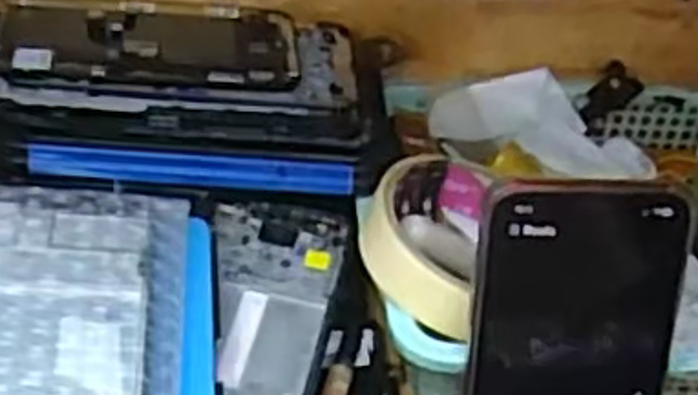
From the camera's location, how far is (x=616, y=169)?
0.530 metres

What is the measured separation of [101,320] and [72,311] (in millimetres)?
11

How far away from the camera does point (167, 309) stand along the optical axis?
389 mm

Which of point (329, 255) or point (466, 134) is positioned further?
point (466, 134)

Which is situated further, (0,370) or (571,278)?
(571,278)

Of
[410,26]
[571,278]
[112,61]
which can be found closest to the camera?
[571,278]

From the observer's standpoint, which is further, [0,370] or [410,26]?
[410,26]

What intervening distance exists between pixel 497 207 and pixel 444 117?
0.169 metres

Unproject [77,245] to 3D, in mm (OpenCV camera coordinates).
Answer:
(-103, 18, 399)

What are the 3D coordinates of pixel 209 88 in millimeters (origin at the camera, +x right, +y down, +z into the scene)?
(-61, -48, 466)

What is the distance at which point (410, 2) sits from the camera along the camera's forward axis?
1.700 ft

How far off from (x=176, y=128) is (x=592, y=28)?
22.2 centimetres

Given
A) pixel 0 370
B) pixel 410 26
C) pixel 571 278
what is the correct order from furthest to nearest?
1. pixel 410 26
2. pixel 571 278
3. pixel 0 370

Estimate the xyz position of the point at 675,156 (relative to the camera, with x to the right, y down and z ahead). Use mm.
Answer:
(171, -21, 565)

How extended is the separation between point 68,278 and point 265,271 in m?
0.098

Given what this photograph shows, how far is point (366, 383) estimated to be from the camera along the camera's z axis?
0.467 meters

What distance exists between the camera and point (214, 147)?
46.1cm

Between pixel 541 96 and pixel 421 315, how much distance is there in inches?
6.80

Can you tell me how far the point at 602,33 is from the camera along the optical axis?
54.3 centimetres

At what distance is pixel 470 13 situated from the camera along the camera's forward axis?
529 millimetres

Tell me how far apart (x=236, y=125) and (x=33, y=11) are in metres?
0.110

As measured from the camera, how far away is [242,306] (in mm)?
444

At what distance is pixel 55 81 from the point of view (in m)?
0.447
